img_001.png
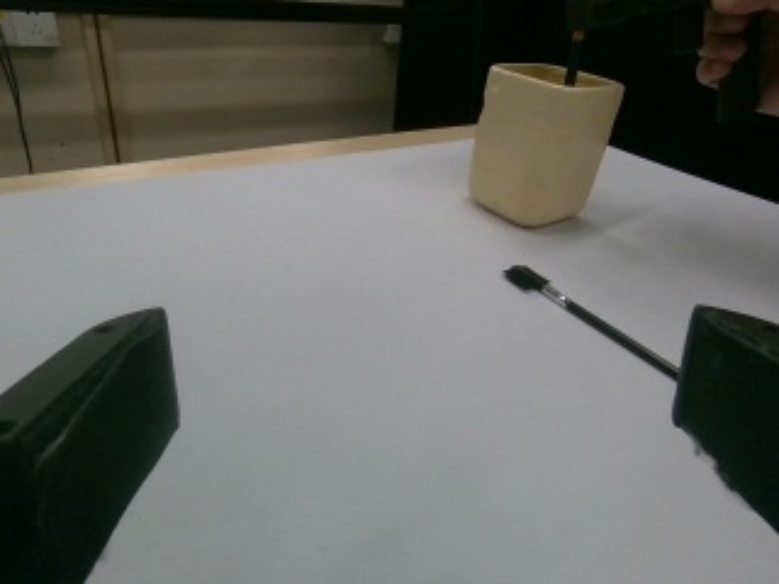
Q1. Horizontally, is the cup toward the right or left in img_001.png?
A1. right

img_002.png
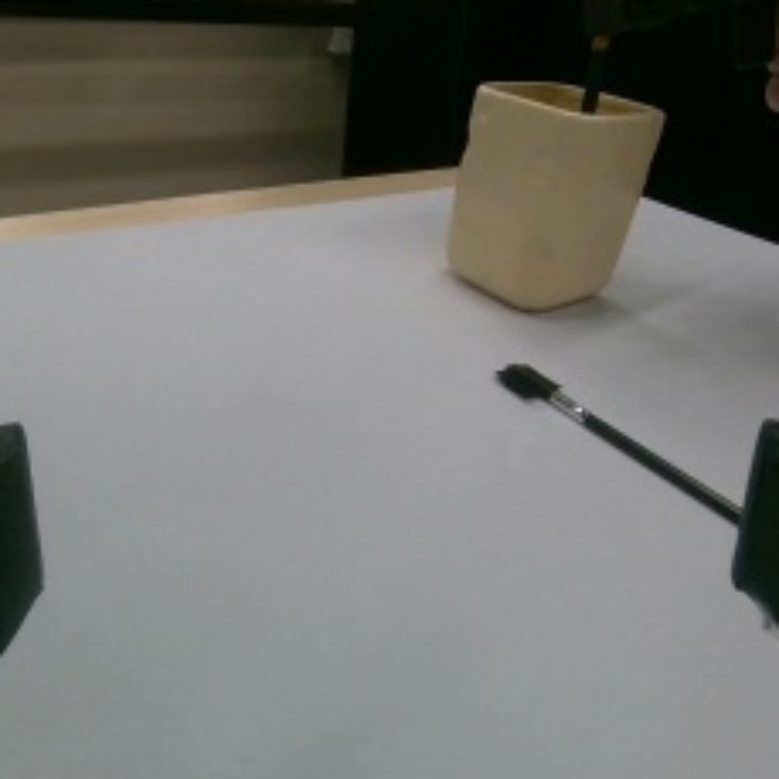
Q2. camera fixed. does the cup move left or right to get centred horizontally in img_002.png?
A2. left

